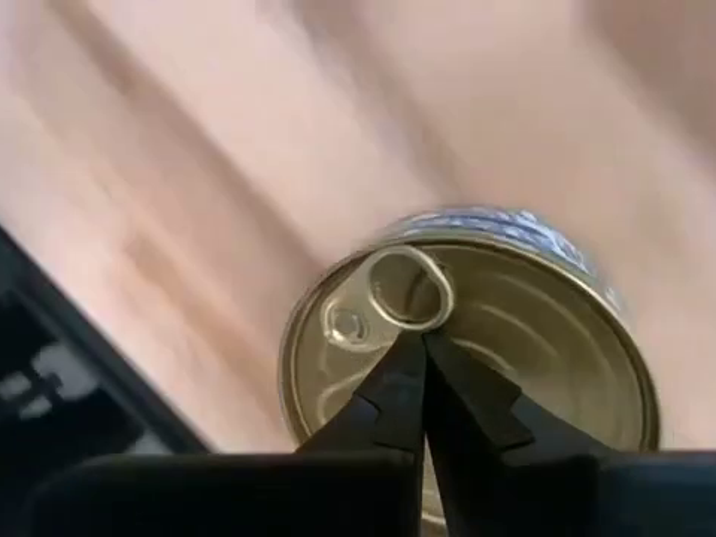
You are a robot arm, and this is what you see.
Operator: What's the depth to the gold-topped tin near [554, 346]?
A. 10.3 cm
B. 16.9 cm
Robot: A. 10.3 cm
Operator: The spot at pixel [416, 412] and the spot at pixel [667, 158]: how much farther off is the second one?
A. 0.8 cm
B. 1.6 cm
C. 3.2 cm
Robot: C. 3.2 cm
Operator: is the spot at pixel [560, 157] nearer to camera compared to the spot at pixel [76, 252]
A. Yes
B. No
Robot: A. Yes
Operator: which one closer to camera, the spot at pixel [109, 406] or the spot at pixel [552, 367]?
A. the spot at pixel [109, 406]
B. the spot at pixel [552, 367]
Robot: B. the spot at pixel [552, 367]
Operator: Estimate the true distance between the gold-topped tin near [554, 346] and the spot at pixel [109, 406].
A. 7.6 cm
B. 16.1 cm
Robot: B. 16.1 cm
Operator: What's the distance from my viewpoint to the spot at pixel [18, 182]?
A. 31.8 cm
B. 16.1 cm
Robot: B. 16.1 cm
Operator: How far are the spot at pixel [76, 252] and the spot at pixel [18, 182] from each other?
A. 5.2 cm
B. 9.7 cm
C. 18.0 cm
D. 2.8 cm
Robot: D. 2.8 cm
